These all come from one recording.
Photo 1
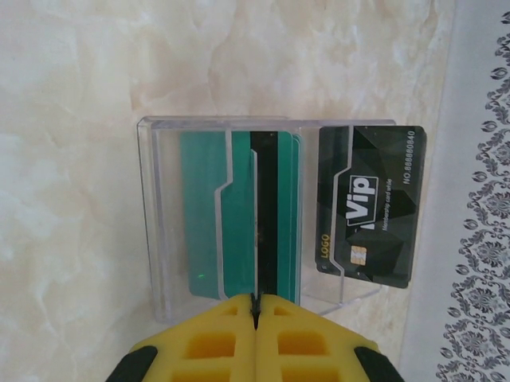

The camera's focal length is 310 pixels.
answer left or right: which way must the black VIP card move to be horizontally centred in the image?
left
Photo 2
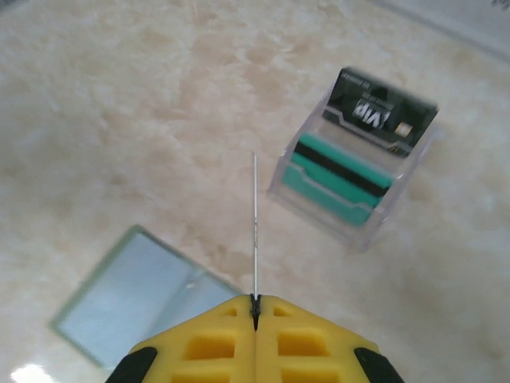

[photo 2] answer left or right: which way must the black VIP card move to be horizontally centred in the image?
left
